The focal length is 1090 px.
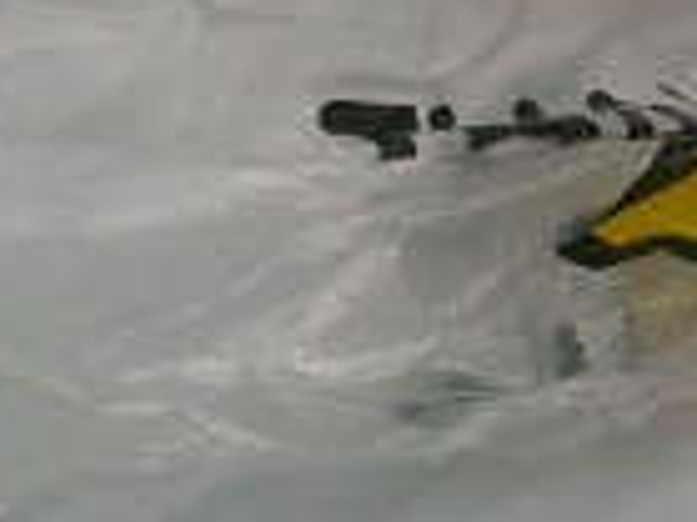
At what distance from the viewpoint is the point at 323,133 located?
0.153 metres

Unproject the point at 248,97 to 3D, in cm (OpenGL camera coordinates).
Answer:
(-1.4, 2.1, -14.5)

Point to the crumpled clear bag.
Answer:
[137,112]

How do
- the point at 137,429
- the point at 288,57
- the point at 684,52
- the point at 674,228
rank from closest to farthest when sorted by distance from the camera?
1. the point at 137,429
2. the point at 288,57
3. the point at 674,228
4. the point at 684,52

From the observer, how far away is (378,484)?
0.153 metres

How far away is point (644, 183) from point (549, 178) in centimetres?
1.3

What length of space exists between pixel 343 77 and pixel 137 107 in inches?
1.08

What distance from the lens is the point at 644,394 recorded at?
0.140m

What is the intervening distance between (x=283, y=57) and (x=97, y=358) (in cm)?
4.5

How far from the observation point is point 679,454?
162 mm

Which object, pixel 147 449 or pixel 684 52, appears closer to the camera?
pixel 147 449

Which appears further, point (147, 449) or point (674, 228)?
point (674, 228)

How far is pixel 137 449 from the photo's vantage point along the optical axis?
12.0cm

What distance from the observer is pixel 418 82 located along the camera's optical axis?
0.153 meters

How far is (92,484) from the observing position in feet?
0.488

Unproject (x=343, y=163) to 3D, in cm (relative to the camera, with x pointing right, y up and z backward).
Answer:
(-0.1, 1.4, -15.7)

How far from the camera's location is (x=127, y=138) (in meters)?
0.149

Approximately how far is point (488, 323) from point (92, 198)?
62mm
